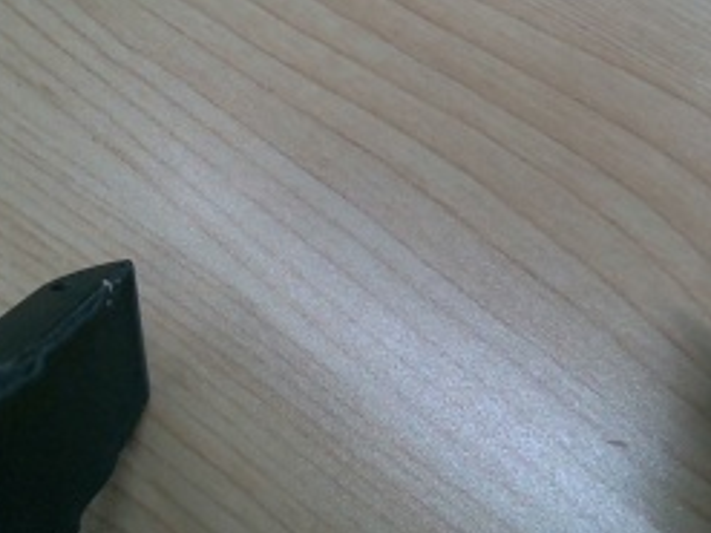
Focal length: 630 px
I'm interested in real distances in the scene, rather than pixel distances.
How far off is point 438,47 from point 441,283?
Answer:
5.4 cm
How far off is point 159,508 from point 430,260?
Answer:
5.8 cm
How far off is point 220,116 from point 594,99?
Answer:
7.5 cm
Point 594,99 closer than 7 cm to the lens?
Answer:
no
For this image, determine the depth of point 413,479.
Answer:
9.4 cm
